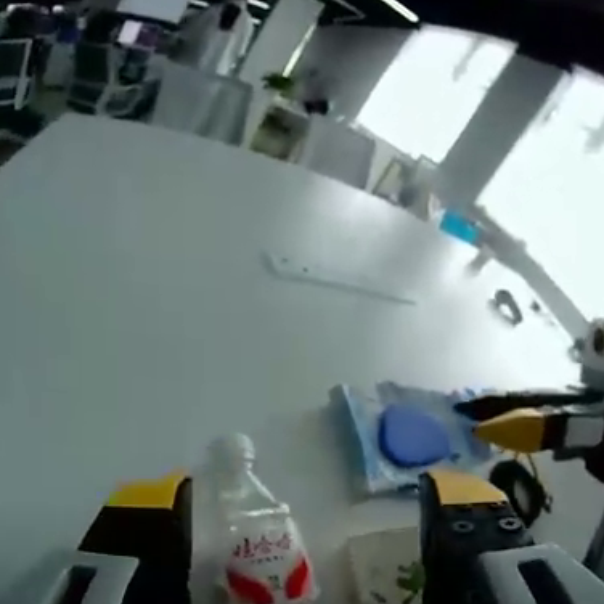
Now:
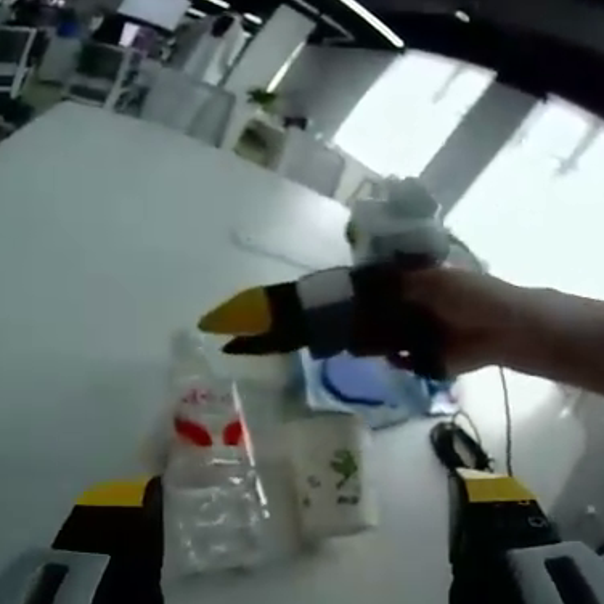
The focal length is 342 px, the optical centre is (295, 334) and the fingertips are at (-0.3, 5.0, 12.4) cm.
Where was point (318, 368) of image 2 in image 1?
[375, 433]
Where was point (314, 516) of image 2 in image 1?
out of view
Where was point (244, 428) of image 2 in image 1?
[307, 565]
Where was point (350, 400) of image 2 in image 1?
[410, 466]
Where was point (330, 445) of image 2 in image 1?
[396, 561]
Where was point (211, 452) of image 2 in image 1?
out of view
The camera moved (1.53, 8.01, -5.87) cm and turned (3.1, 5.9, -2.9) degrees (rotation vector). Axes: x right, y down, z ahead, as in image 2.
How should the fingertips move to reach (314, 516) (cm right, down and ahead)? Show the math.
In image 1: out of view, so can't triangulate
Estimated depth ≈ 21.2 cm
Right of the camera ≈ 1.3 cm
Down from the camera ≈ 12.6 cm
From the fingertips = (right, down, depth) - fingertips = (1.3, 12.6, 21.2) - (-0.3, 5.0, 12.4) = (1.6, 7.6, 8.8) cm
Between the fingers? no
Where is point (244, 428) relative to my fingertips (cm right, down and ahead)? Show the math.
In image 1: (307, 565)
Lens distortion: too large to triangulate
Estimated depth ≈ 20.8 cm
Right of the camera ≈ -3.2 cm
Down from the camera ≈ 5.9 cm
From the fingertips = (right, down, depth) - fingertips = (-3.2, 5.9, 20.8) - (-0.3, 5.0, 12.4) = (-2.9, 0.9, 8.4) cm
Between the fingers? no
